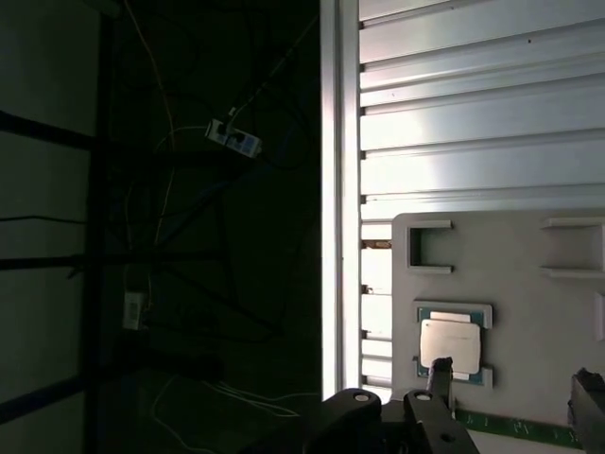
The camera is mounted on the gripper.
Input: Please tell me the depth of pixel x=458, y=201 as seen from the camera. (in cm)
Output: Approximately 29.0 centimetres
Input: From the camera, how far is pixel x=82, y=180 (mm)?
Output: Approximately 1583 millimetres
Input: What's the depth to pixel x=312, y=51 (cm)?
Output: Approximately 128.4 centimetres
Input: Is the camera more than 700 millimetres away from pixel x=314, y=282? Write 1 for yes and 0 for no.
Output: 1
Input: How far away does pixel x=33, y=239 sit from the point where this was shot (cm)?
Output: Approximately 141.2 centimetres
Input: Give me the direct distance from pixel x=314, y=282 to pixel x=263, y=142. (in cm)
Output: Approximately 54.0 centimetres
